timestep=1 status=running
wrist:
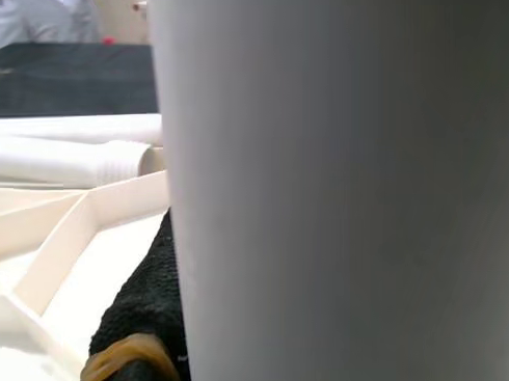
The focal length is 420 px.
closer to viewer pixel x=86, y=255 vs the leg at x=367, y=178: the leg at x=367, y=178
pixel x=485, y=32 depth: 0.040 metres
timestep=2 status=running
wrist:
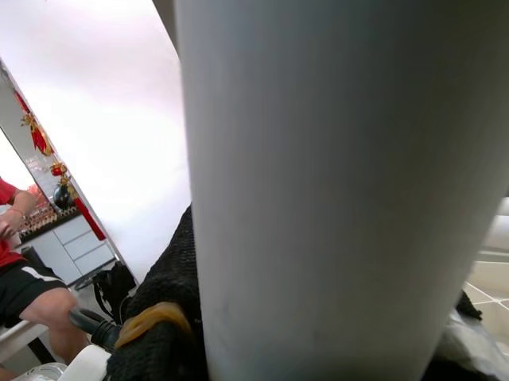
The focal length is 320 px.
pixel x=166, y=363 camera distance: 0.058 metres
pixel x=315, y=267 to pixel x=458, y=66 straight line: 0.031 metres
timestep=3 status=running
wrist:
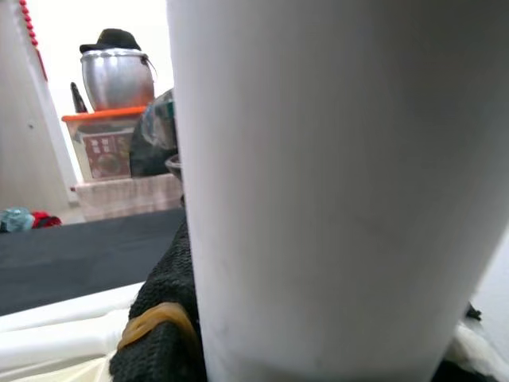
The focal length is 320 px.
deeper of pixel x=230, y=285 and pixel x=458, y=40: pixel x=230, y=285
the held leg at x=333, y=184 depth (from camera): 0.050 metres
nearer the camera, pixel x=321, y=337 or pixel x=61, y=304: pixel x=321, y=337
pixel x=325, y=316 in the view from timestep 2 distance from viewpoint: 0.052 metres
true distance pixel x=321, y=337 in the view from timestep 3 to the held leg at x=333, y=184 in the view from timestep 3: 0.031 metres
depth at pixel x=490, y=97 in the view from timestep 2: 0.037 metres
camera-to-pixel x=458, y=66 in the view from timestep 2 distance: 0.035 metres
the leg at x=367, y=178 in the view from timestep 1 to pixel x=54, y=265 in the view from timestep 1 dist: 0.257 metres
